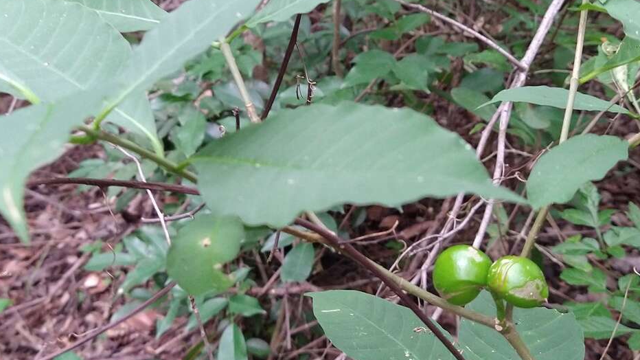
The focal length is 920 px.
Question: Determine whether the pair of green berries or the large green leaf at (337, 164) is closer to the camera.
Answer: the large green leaf

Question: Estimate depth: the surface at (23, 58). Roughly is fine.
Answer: 0.32 metres

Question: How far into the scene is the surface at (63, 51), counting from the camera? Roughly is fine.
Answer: 0.32 metres

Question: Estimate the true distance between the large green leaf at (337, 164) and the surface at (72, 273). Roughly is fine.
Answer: 1.24 metres

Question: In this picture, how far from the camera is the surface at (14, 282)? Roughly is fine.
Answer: 1.45 metres

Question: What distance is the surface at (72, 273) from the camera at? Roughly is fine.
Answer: 1.41 metres

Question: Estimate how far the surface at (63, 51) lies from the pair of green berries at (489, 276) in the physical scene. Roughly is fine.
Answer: 0.17 metres

